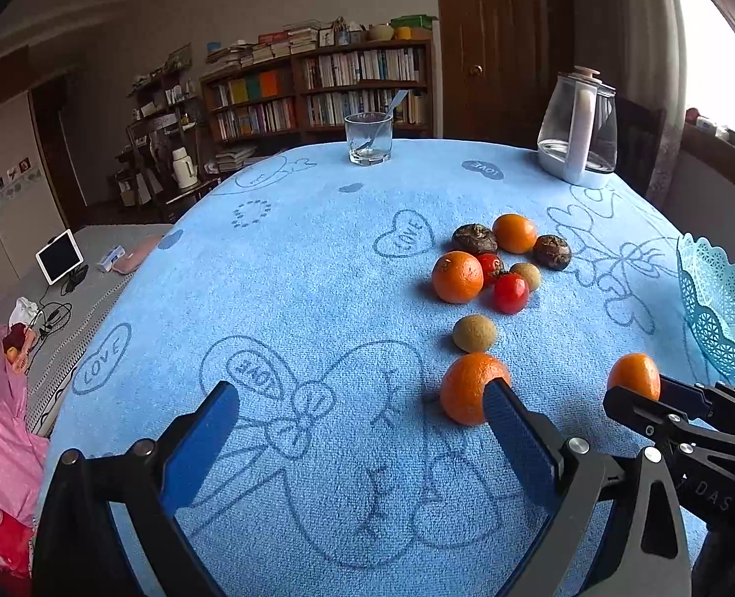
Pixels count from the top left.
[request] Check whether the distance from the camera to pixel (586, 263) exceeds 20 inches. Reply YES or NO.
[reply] NO
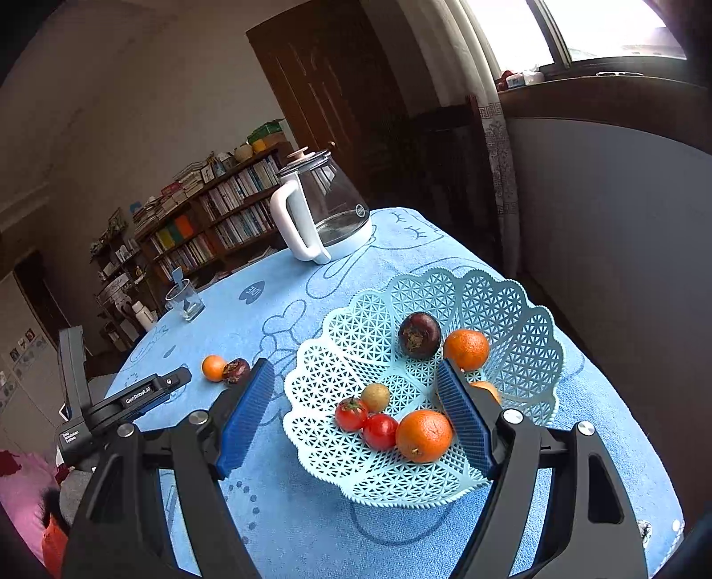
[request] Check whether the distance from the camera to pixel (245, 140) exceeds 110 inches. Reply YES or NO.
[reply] NO
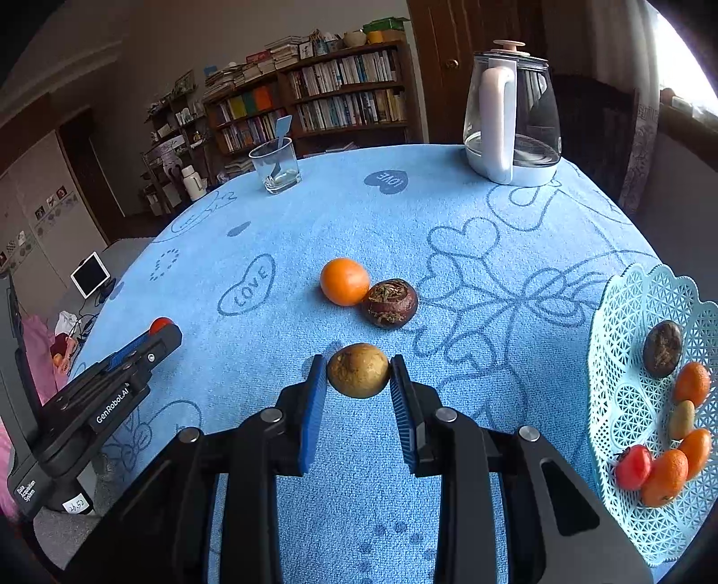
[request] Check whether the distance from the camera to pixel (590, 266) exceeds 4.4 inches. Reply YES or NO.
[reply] YES
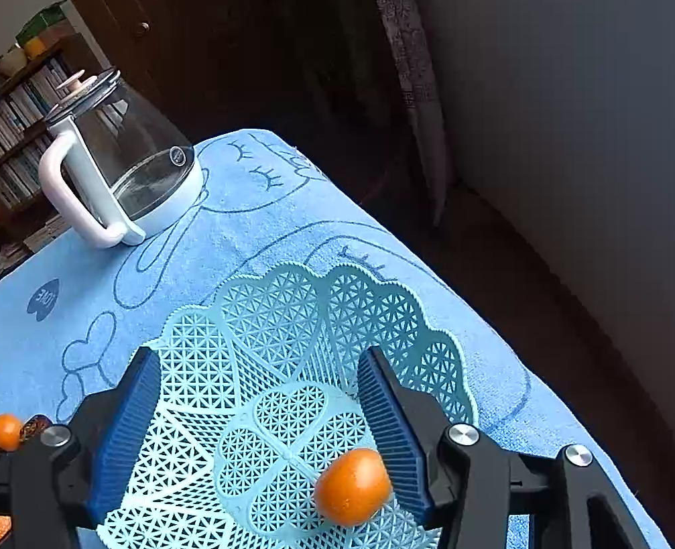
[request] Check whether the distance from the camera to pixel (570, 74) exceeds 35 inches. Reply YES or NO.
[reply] NO
